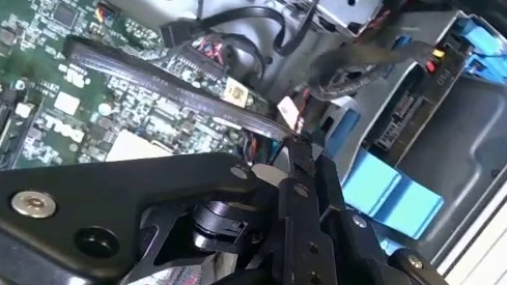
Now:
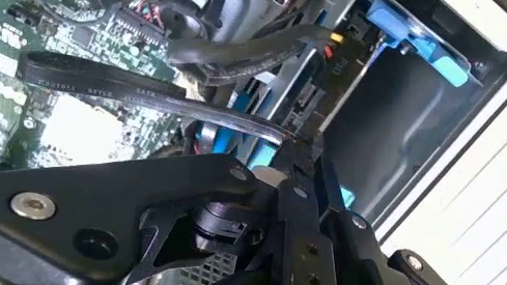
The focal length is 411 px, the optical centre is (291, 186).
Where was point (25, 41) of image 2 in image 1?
[88, 81]
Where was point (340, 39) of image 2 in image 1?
[442, 55]
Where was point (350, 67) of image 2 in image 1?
[449, 79]
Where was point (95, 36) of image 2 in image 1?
hidden
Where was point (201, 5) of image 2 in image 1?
[256, 44]
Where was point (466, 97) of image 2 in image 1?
out of view
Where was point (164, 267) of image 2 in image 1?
on the gripper
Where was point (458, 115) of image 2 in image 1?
out of view
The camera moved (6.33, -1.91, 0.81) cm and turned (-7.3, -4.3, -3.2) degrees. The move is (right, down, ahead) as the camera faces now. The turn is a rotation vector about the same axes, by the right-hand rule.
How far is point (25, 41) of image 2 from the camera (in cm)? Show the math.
Match in image 1: (88, 81)
Lens distortion: small
Without the rotation = (88, 81) rotated by (7.3, 4.3, 3.2) degrees = (125, 17)
Parallax in x = 125 − 25 = 100 px
Pixels from centre = 125 − 291 = -166 px
Depth = (focal length × move right − pixels from centre × move ahead) ÷ parallax = (411 × 6.33 − (-166) × 0.81) ÷ 100 = (2601.63 − (-134.46)) ÷ 100 = 2736.09 ÷ 100 = 27.4 cm
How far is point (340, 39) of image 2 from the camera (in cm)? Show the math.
Match in image 1: (442, 55)
Lens distortion: small
Without the rotation = (442, 55) rotated by (7.3, 4.3, 3.2) degrees = (496, 0)
Parallax in x = 496 − 340 = 156 px
Pixels from centre = 496 − 291 = 205 px
Depth = (focal length × move right − pixels from centre × move ahead) ÷ parallax = (411 × 6.33 − 205 × 0.81) ÷ 156 = (2601.63 − 166.05) ÷ 156 = 2435.58 ÷ 156 = 15.6 cm
